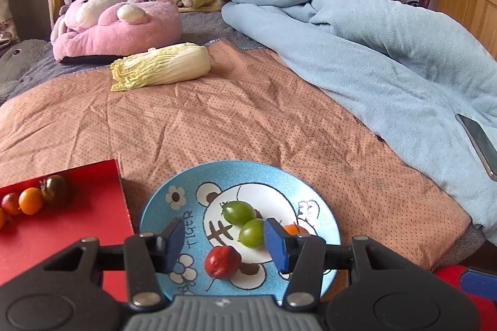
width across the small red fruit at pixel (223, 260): 0.03 metres
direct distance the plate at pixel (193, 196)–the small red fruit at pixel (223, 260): 0.10 metres
